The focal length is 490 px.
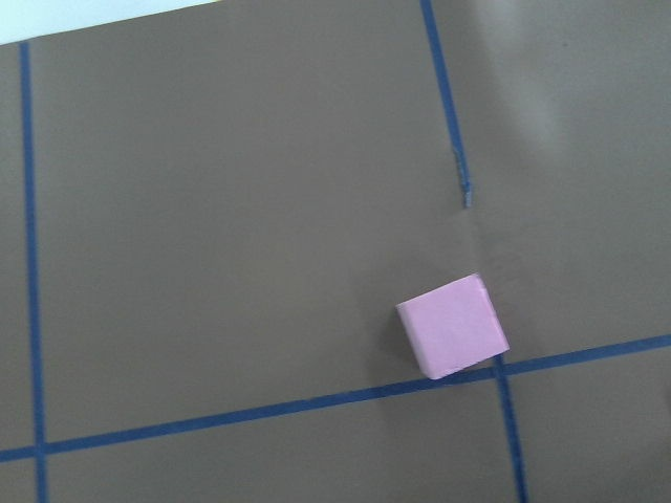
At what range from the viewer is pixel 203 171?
16.20 inches

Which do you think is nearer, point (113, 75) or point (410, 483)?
point (410, 483)

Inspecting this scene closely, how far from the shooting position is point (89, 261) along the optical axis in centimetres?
40.2

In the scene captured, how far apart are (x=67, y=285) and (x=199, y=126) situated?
171mm

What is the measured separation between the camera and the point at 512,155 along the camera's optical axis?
41.2cm

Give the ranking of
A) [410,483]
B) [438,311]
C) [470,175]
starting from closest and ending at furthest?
1. [438,311]
2. [410,483]
3. [470,175]

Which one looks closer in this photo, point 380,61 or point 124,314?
point 124,314

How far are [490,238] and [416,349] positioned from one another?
0.393 ft

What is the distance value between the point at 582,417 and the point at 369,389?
171mm

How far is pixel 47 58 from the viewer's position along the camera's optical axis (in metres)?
0.424

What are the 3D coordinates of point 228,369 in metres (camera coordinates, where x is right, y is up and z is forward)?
(-0.087, -0.093, 0.393)

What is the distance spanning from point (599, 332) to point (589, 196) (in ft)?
0.370

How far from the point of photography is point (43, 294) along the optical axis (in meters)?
0.399

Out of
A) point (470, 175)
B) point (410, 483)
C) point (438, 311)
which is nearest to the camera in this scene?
point (438, 311)

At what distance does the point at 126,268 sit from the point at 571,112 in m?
0.397

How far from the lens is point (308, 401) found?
0.390m

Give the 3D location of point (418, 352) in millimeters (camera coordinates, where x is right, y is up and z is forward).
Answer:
(60, -71, 351)

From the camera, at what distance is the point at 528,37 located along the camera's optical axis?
1.394 feet

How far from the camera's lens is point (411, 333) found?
1.157 ft

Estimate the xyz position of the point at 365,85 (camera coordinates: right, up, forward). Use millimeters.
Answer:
(25, 146, 420)

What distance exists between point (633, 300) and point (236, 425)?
1.107 feet

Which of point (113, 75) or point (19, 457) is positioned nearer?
point (19, 457)

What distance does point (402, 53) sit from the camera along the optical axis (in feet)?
1.390
